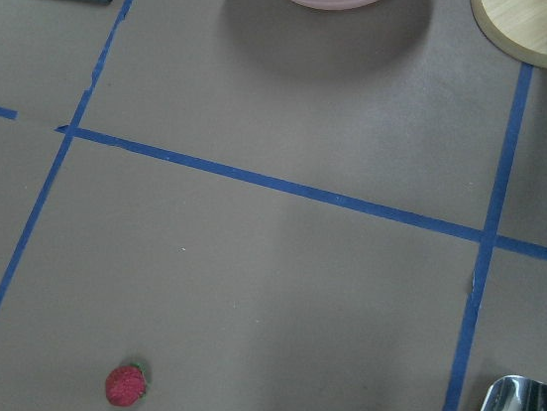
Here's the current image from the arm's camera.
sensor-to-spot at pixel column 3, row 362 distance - 415mm
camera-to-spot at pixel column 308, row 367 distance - 371mm
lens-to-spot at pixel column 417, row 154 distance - 396mm
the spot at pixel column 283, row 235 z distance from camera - 399mm
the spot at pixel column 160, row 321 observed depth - 400mm
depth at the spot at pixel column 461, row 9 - 422mm
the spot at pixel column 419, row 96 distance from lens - 408mm
